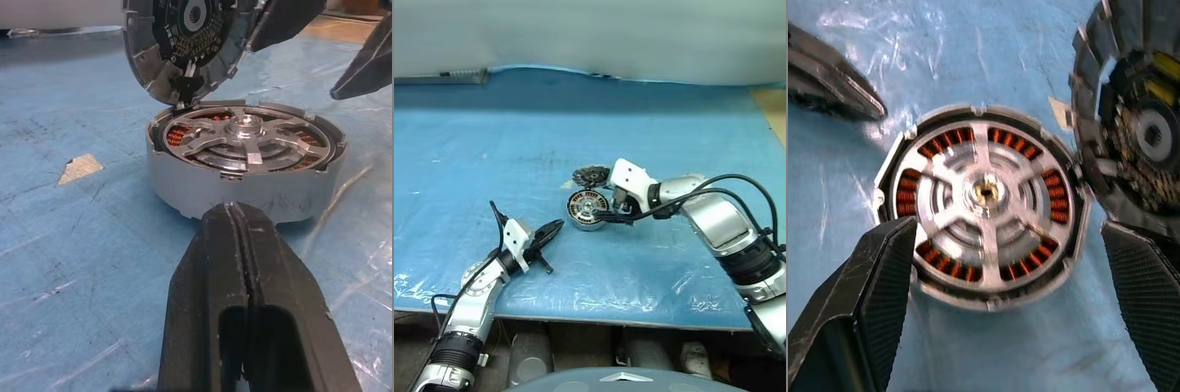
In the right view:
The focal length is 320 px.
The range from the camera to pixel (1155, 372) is 7.6 cm.
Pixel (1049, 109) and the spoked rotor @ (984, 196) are 10.1 cm apart.
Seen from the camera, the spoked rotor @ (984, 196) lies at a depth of 13.5 cm.
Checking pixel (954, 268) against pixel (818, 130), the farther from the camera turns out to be pixel (818, 130).
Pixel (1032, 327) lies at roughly 15.0 cm from the camera.
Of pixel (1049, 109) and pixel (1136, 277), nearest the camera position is pixel (1136, 277).
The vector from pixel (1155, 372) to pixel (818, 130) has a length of 17.9 cm.
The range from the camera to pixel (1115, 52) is 10.1 cm.
